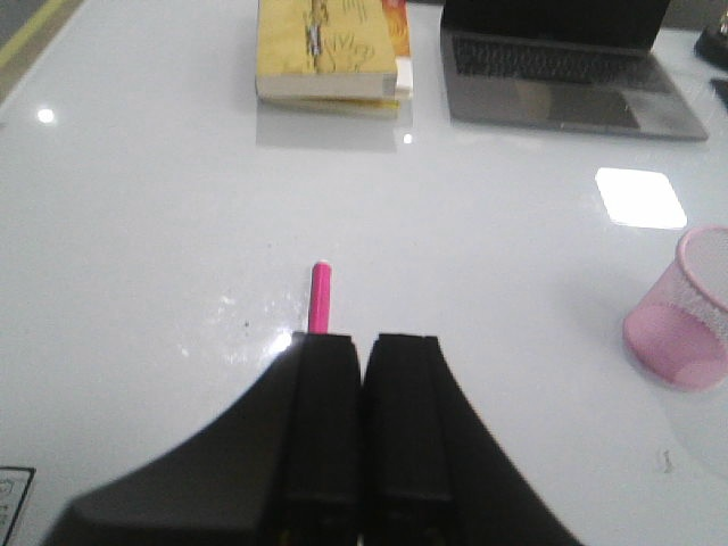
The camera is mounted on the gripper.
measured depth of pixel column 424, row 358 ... 4 inches
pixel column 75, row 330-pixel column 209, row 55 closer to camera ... pixel column 75, row 330
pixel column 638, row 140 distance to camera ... 25 inches
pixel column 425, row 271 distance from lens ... 19 inches
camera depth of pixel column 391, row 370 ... 4 inches
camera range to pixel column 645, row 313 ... 17 inches
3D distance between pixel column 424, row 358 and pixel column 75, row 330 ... 15 inches
